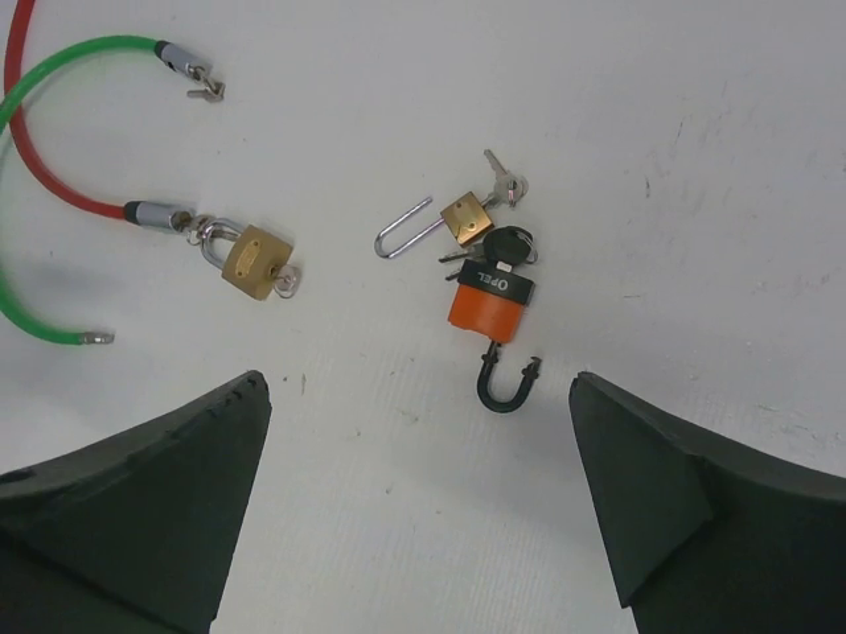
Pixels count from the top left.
> Do you know how wide the brass padlock at column 254, row 267 is?
About 0.047 metres.
> How far off is the brass padlock at column 254, row 267 from whoever took this picture?
Depth: 0.383 metres.
